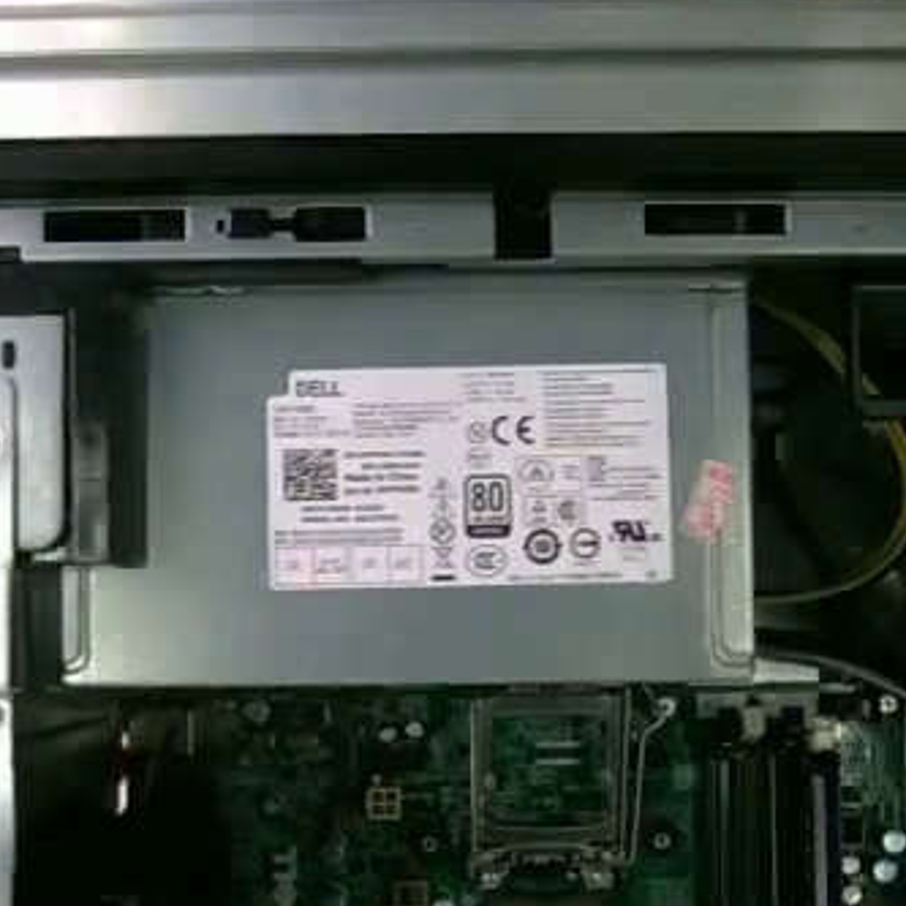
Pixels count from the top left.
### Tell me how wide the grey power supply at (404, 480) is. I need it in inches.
3.1 inches.

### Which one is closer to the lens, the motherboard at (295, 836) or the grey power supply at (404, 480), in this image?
The grey power supply.

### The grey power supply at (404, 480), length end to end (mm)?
116 millimeters.

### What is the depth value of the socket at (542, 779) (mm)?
347 millimeters.

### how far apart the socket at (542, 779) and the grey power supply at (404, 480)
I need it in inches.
6.5 inches.

